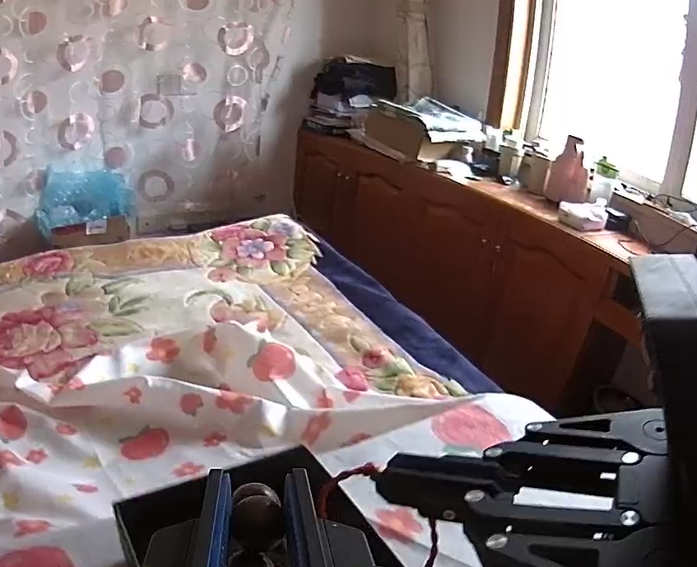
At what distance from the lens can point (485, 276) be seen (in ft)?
5.172

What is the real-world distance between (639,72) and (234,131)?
5.318 ft

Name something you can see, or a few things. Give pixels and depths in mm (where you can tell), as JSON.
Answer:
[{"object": "red cord", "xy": [333, 482]}, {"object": "box", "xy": [169, 499], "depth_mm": 253}]

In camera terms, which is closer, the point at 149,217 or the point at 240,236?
the point at 240,236

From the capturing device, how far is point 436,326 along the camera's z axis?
69.76 inches

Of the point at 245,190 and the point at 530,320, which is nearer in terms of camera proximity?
the point at 530,320

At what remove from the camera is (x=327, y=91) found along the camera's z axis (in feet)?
6.966

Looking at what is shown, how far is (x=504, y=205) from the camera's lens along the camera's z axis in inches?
58.21

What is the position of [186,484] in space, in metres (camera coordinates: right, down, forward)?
(-0.090, 0.113, 0.259)

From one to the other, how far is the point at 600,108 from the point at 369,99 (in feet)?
3.080

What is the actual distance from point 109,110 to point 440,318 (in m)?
1.456

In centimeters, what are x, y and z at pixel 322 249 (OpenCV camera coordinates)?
(-7.3, -9.7, 143.4)

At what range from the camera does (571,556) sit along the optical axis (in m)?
0.139

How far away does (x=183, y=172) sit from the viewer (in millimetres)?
1972

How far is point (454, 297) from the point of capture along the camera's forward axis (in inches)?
66.59

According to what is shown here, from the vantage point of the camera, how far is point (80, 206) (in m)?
1.703

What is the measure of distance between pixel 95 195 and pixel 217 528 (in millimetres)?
1931

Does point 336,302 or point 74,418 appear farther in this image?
point 336,302
